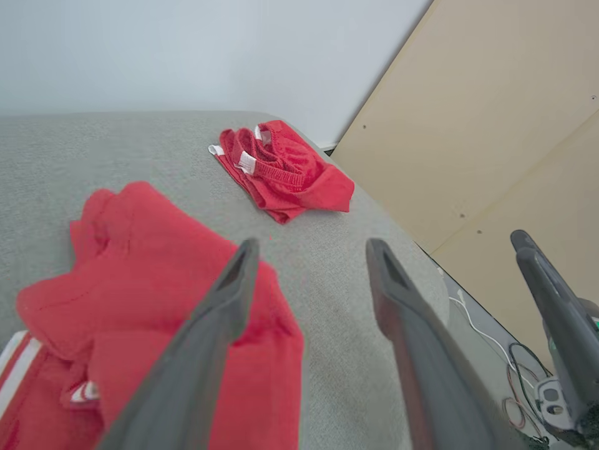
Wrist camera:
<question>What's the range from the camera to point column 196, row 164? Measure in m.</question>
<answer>0.371 m</answer>
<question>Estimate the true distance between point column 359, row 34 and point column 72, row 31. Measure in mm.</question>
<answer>639 mm</answer>
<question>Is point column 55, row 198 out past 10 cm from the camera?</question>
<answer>Yes</answer>
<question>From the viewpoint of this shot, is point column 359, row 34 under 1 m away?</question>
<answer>Yes</answer>
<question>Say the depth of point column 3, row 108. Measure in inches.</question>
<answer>14.8 in</answer>
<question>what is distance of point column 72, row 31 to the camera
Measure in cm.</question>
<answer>36.9 cm</answer>
